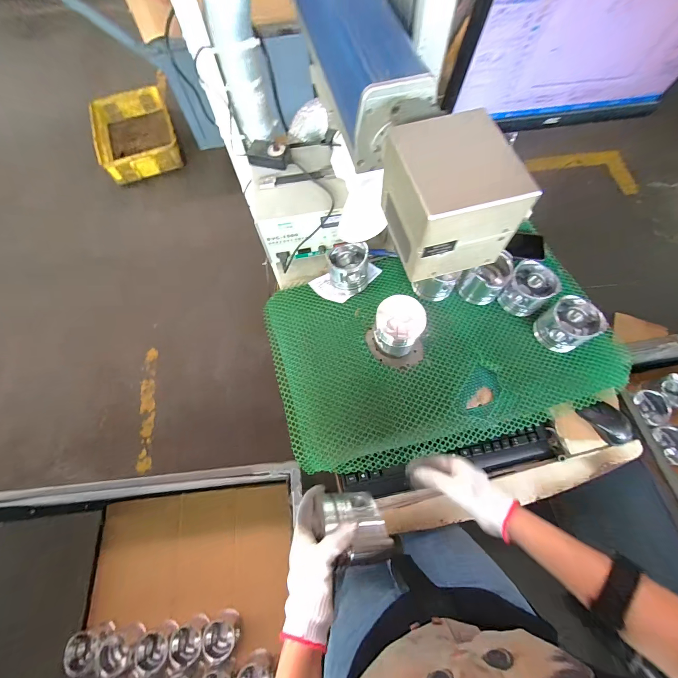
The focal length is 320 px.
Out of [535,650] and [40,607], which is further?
[40,607]

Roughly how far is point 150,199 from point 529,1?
1.89 m

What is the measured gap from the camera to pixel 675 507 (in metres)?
0.62

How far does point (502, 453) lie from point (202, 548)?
3.154 ft

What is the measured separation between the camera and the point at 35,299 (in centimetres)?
147.0

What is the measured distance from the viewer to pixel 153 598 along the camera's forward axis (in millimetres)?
967

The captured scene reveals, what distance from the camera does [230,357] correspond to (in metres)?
1.43

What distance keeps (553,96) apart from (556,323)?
38.9 cm

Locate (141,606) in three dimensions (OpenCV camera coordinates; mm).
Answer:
(-597, 811, 958)

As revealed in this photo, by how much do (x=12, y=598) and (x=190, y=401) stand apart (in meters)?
0.72

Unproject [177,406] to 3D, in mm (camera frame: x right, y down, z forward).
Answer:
(-702, 294, 1378)

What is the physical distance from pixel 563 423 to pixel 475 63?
0.66 meters

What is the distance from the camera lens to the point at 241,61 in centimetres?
59.2

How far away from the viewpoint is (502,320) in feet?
2.26

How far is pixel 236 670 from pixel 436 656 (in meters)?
0.96

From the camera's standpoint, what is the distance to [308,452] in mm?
599

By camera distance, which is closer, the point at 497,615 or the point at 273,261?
the point at 497,615

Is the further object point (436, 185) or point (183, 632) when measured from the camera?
point (183, 632)

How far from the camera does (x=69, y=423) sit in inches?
53.35

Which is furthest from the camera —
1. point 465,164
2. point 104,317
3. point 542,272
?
point 104,317

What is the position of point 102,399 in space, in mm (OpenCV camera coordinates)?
(-1087, 280, 1454)

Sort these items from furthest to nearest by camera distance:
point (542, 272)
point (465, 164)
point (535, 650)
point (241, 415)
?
point (241, 415) > point (542, 272) > point (465, 164) > point (535, 650)

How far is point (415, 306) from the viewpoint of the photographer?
0.57m
